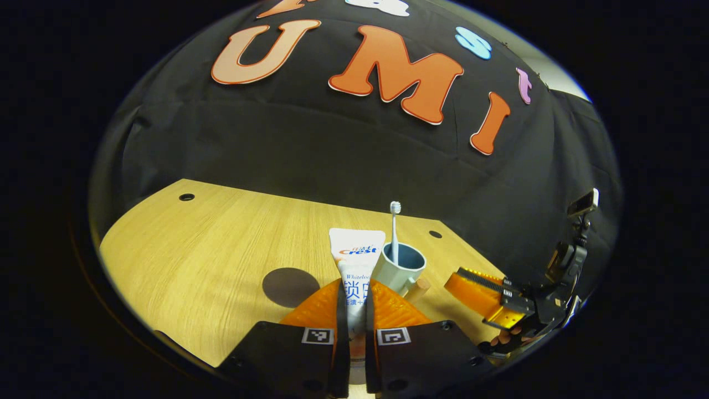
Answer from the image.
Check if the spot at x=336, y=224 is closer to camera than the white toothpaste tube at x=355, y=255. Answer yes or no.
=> No
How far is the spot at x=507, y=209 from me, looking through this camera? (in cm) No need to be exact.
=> Approx. 76 centimetres
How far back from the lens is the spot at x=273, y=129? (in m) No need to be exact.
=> Approx. 0.42 metres
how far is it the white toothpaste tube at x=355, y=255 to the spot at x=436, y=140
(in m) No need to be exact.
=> Approx. 0.57 metres
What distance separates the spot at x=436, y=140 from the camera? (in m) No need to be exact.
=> Approx. 0.53 metres
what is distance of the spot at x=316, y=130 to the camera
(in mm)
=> Approx. 452 millimetres
